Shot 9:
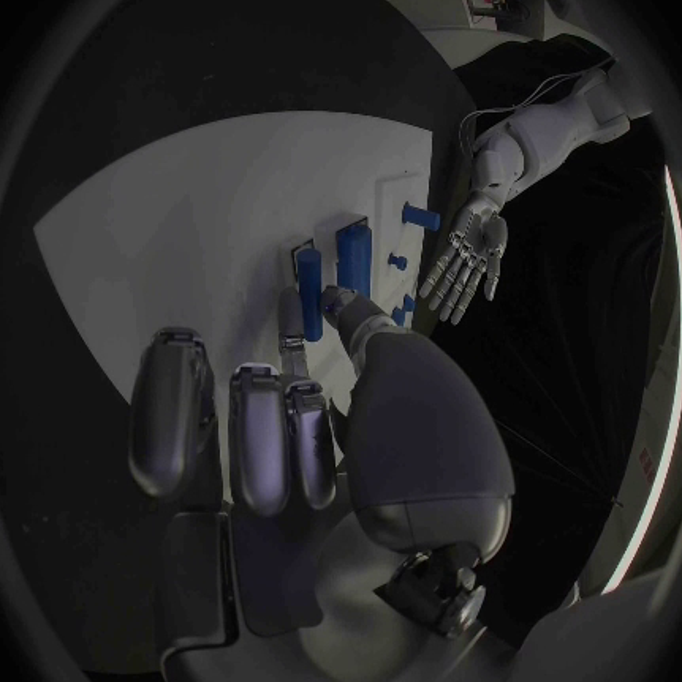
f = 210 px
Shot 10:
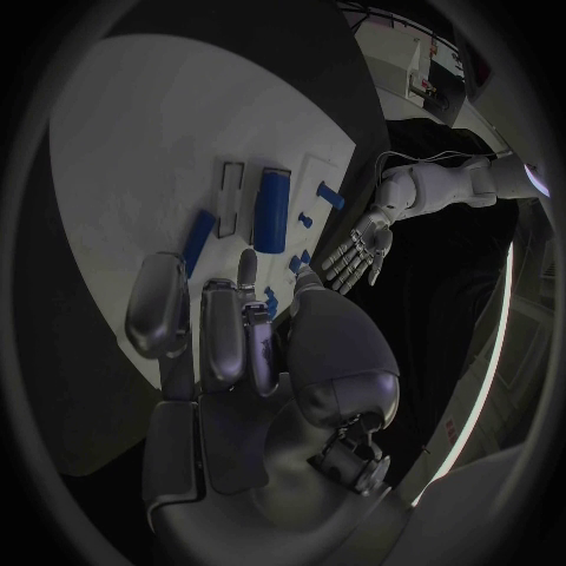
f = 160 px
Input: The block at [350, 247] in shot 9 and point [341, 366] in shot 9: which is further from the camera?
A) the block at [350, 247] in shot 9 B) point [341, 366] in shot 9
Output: B
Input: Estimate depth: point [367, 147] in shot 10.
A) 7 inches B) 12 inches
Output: B
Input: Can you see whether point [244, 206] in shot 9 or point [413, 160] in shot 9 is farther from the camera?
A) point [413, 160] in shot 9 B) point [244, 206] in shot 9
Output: A
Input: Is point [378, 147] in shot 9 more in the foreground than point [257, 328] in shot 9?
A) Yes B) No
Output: B
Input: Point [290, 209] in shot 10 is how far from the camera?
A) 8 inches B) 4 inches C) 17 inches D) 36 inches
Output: A
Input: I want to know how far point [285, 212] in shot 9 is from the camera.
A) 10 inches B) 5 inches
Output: B
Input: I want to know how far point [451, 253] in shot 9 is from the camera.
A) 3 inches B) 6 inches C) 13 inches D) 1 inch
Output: C
